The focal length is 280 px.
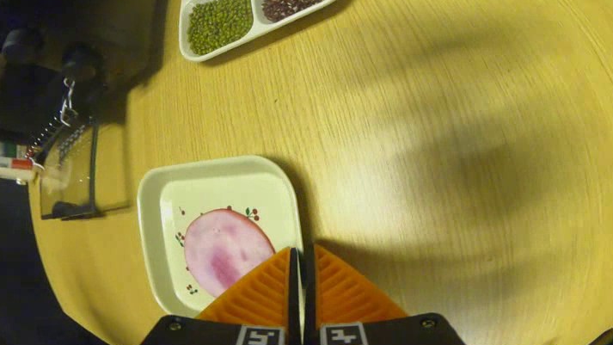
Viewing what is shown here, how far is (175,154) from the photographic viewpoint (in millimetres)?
212

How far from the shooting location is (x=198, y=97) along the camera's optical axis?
0.203 metres

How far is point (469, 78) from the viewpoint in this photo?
123 millimetres

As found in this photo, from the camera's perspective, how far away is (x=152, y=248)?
19.4cm

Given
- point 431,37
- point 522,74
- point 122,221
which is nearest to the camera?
point 522,74

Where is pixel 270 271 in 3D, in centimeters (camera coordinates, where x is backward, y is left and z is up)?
(-12.3, 1.6, -5.4)

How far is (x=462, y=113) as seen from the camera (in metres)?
0.126

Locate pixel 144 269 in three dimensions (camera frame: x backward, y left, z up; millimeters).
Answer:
(-237, 166, -123)

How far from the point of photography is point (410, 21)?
0.444 ft

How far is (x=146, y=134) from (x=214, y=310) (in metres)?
0.213

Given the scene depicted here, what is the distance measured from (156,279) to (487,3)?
13.05 inches

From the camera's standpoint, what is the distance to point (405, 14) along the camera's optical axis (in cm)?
13.6

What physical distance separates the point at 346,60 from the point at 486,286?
17.3 cm

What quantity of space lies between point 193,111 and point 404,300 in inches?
8.47

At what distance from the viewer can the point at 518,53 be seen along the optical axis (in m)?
0.108

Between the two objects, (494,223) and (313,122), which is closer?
(494,223)

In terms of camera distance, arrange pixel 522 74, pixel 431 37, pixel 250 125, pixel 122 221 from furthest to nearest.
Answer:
pixel 122 221 → pixel 250 125 → pixel 431 37 → pixel 522 74

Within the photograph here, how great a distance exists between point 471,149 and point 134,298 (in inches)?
14.65

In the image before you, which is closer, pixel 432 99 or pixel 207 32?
pixel 432 99

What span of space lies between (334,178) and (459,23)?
13.1 cm

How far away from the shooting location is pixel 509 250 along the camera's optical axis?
4.45 inches

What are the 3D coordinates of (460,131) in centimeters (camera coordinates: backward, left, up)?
(-12.6, -8.1, 2.2)

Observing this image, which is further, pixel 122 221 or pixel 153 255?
pixel 122 221
